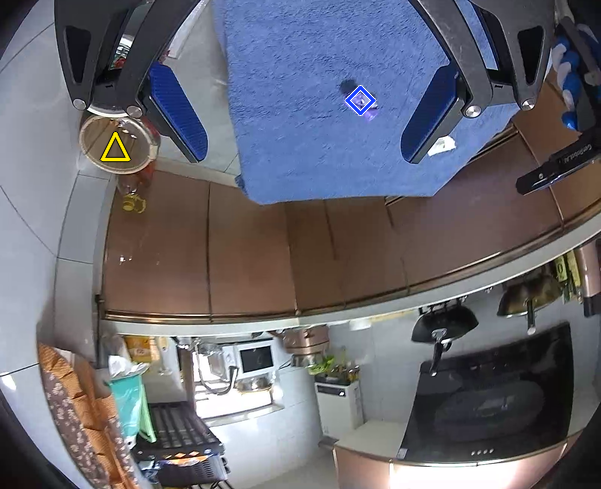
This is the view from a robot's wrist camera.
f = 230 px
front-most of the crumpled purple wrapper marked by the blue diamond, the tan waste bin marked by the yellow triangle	The crumpled purple wrapper.
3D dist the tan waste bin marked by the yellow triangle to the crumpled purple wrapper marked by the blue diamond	80.8 centimetres.
